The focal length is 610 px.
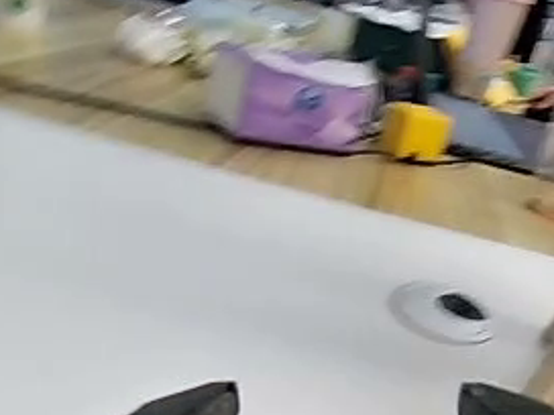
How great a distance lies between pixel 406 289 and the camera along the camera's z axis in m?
0.317

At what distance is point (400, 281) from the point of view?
327mm

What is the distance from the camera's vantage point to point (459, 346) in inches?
10.87

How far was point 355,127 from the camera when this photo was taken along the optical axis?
597 millimetres

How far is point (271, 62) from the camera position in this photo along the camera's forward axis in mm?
565

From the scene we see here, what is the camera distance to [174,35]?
0.751 metres

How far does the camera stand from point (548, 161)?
1.938 feet

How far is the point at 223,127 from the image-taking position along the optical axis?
0.575m

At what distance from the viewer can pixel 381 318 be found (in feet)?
0.944
